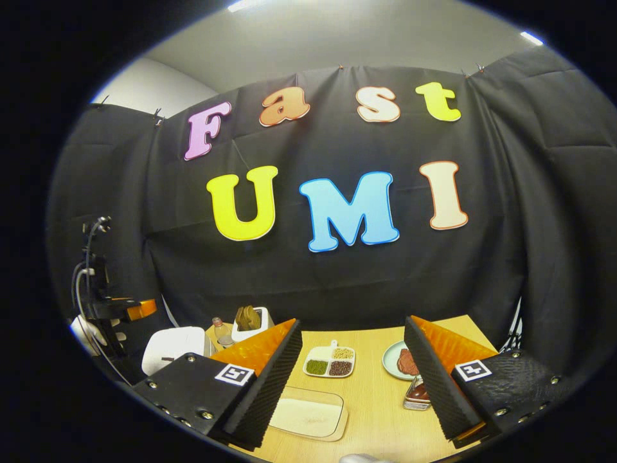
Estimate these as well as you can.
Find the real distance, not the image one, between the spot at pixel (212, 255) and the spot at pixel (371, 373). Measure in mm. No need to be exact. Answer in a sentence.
The vector from the spot at pixel (212, 255) to the spot at pixel (371, 373) has a length of 805 mm.

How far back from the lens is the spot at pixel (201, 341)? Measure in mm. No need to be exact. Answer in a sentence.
The spot at pixel (201, 341) is at a depth of 487 mm.

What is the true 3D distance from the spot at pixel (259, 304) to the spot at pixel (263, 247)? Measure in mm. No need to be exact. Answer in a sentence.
Measured point to point, the spot at pixel (259, 304) and the spot at pixel (263, 247) are 289 mm apart.

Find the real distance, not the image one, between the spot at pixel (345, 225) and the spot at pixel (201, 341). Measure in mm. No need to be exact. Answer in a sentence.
The spot at pixel (345, 225) and the spot at pixel (201, 341) are 681 mm apart.

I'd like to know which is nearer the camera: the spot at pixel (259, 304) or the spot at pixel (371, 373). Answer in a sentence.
Comparing how far the spot at pixel (259, 304) and the spot at pixel (371, 373) are from the camera, the nearer is the spot at pixel (371, 373).

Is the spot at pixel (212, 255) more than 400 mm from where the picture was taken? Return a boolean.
True

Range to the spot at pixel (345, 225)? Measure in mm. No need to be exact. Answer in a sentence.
The camera depth at the spot at pixel (345, 225) is 749 mm.

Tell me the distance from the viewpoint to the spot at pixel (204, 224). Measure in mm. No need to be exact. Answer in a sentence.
Relative to the camera, the spot at pixel (204, 224) sits at a depth of 855 mm.

